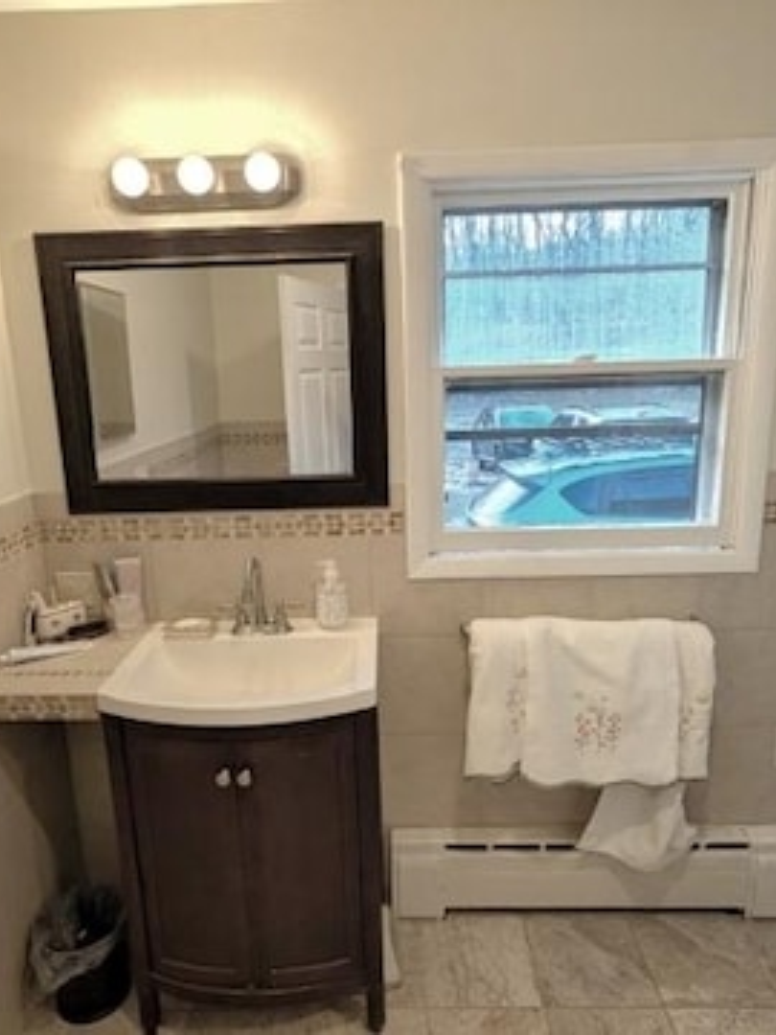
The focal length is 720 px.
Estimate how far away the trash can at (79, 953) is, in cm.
173.0
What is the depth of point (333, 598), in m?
1.80
